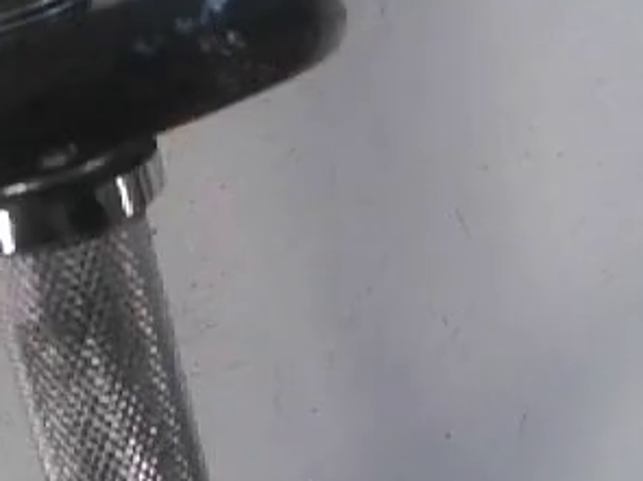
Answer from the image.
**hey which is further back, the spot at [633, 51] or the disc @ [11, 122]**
The spot at [633, 51].

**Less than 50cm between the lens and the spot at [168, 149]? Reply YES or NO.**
YES.

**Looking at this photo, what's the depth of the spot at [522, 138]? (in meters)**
0.271m.

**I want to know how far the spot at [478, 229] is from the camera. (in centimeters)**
26.7cm.

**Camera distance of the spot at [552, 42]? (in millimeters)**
272mm.

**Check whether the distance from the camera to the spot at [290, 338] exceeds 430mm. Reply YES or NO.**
NO.

